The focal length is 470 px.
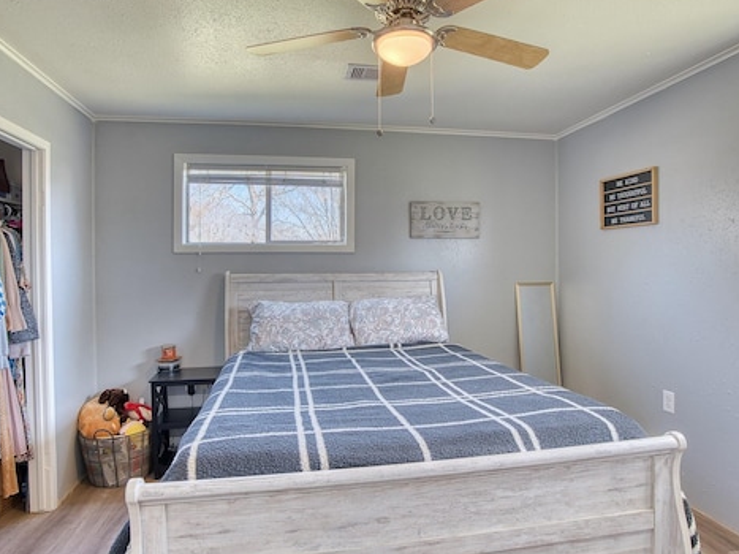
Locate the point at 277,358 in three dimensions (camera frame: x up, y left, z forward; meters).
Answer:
(-0.48, 0.55, 2.78)

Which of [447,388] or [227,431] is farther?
[447,388]

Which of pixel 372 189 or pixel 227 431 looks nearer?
pixel 227 431

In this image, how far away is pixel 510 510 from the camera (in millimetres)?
1451

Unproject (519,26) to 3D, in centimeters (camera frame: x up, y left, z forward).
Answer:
(111, -66, 209)

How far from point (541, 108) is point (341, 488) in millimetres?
2864

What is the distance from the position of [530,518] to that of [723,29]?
2.28m

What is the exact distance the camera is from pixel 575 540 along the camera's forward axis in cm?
149

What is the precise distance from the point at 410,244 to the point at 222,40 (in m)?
2.01

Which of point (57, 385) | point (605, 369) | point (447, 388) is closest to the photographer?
point (447, 388)

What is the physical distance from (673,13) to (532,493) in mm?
2018

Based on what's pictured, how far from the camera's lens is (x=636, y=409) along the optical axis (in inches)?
121

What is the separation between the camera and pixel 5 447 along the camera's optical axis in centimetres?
237

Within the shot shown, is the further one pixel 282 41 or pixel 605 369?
pixel 605 369

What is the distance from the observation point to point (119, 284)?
3295 mm

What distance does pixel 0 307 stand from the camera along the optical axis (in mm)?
2222

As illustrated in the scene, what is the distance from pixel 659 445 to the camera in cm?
153

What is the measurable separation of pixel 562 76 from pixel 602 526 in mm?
2287

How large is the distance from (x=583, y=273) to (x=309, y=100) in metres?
2.38

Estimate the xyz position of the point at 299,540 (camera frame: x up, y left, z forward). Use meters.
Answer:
(-0.74, 0.20, 1.32)

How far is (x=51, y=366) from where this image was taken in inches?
103

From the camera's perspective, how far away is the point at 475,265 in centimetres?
380

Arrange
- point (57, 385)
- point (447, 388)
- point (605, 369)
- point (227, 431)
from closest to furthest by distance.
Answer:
point (227, 431) → point (447, 388) → point (57, 385) → point (605, 369)
